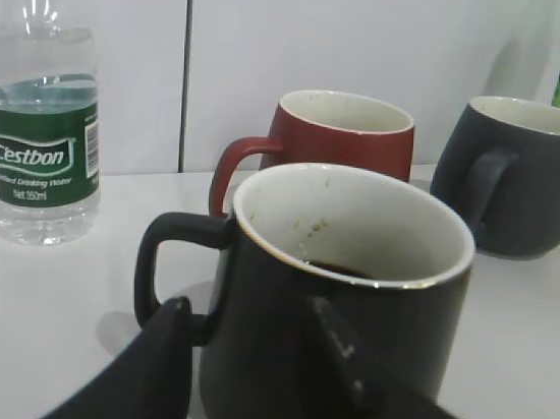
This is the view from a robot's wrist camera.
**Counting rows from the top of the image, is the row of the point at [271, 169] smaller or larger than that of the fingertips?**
The row number is smaller for the point at [271, 169].

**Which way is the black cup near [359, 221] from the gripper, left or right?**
I'd say right.

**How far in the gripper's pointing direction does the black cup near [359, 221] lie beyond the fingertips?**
About 3.5 inches along the axis.

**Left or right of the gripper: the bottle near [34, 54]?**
Left.

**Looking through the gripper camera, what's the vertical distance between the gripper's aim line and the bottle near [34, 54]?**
Should be 2.0 inches up.

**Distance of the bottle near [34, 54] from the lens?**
Maybe 9.7 inches.

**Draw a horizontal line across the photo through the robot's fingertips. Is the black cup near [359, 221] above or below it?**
The black cup near [359, 221] appears above the robot's fingertips in the photo.

